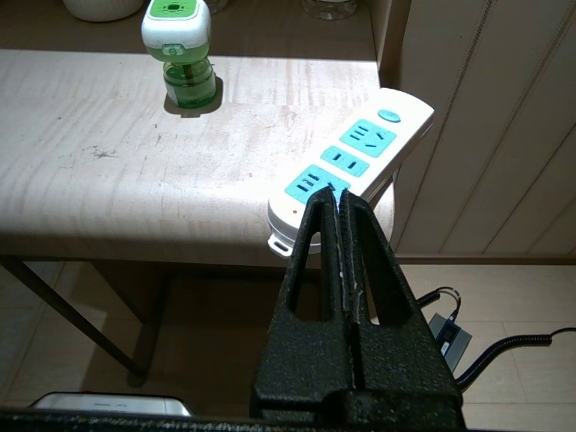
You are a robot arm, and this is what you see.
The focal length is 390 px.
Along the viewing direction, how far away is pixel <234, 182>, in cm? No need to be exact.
31
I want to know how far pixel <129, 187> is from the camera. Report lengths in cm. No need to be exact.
31
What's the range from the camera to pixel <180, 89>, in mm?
349
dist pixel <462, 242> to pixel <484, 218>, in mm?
112
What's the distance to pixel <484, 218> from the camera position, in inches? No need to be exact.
37
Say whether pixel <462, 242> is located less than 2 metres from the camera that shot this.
Yes
